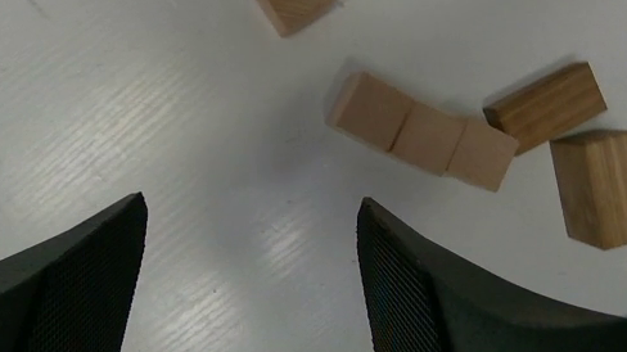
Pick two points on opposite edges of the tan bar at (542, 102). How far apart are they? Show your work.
Actual size: about 3.2 cm
Edges: (532, 81), (558, 135)
Size in the image = sqrt((558 - 532)^2 + (135 - 81)^2) = 60 px
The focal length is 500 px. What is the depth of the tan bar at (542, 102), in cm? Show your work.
Distance = focal length * actual size / size in the image = 500 * 3.2 / 60 = 26.7 cm
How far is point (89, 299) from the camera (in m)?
0.107
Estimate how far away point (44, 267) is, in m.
0.091
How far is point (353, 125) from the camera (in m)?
0.249
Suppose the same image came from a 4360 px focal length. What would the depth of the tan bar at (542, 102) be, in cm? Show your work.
Distance = focal length * actual size / size in the image = 4360 * 3.2 / 60 = 232.5 cm
